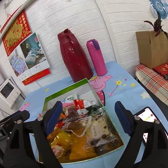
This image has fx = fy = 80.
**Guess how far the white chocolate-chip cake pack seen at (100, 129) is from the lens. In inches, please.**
Its depth is about 6.1 inches.

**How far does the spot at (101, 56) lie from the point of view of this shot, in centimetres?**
Around 37.7 centimetres.

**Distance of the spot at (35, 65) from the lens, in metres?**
Somewhere near 0.508 metres.

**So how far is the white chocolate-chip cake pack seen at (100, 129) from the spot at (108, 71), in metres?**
Best guess: 0.349 metres.

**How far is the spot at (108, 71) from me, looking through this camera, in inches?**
Roughly 17.3 inches from the viewpoint.

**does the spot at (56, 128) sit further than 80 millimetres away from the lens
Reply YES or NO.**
YES

